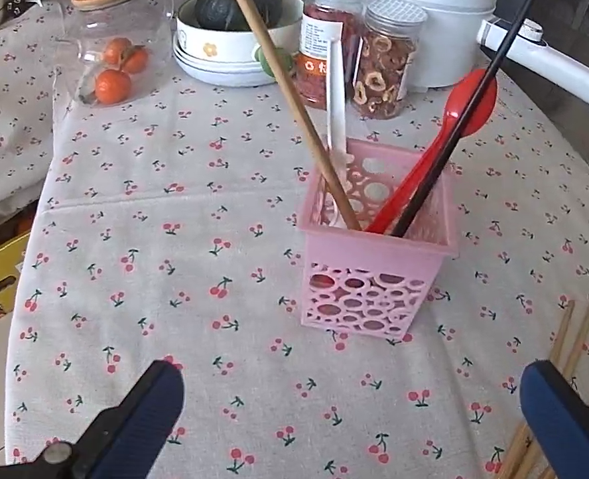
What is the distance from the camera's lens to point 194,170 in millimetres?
349

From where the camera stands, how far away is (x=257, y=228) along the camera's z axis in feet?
1.024

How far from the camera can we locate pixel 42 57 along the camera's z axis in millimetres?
455

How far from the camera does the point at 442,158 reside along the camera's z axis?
0.211 meters

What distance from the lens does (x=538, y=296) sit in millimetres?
279

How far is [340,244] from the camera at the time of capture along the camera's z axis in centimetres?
19.2

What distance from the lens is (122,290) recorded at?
0.275 meters

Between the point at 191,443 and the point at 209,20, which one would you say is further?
the point at 209,20

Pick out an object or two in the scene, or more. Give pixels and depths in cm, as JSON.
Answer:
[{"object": "dark squash", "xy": [225, 6], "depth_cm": 37.9}, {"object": "pink perforated holder", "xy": [379, 258], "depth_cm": 19.5}, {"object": "wooden chopstick", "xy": [289, 99], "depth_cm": 19.2}, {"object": "red spoon", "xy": [435, 152], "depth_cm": 21.7}, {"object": "white spoon", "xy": [337, 99], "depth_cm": 21.3}, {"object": "black chopstick", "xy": [475, 99], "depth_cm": 19.2}]

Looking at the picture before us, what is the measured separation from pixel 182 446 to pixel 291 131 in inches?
11.54

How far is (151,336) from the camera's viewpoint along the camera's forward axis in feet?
0.831

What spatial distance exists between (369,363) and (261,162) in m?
0.199

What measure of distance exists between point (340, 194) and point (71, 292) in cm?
20.7

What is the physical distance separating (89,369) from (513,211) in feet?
1.212

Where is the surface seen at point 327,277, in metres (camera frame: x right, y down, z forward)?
(0.018, 0.020, 0.217)

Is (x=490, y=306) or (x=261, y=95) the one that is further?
(x=261, y=95)

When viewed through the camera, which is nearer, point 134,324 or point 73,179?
point 134,324

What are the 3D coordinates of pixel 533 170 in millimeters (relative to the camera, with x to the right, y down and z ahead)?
(252, -76, 377)
